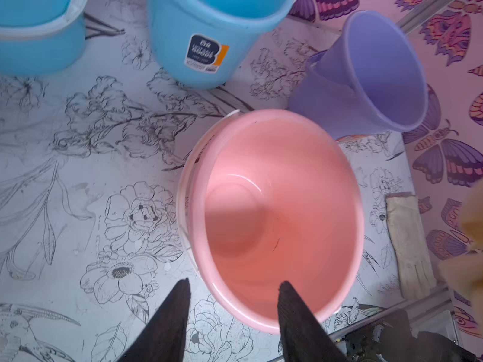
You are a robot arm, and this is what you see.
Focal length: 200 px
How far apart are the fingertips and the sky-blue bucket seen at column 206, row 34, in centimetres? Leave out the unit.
26.2
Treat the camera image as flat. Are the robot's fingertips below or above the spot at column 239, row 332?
above
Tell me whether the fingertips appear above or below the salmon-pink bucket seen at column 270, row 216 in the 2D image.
below
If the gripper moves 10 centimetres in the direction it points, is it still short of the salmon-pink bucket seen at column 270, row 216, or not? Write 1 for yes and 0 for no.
1
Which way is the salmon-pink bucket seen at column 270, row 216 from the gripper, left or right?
right
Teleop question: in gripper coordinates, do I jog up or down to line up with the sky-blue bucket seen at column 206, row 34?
up
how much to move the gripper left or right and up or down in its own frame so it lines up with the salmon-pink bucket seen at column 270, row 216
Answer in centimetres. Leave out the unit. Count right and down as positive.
[6.3, 13.8]
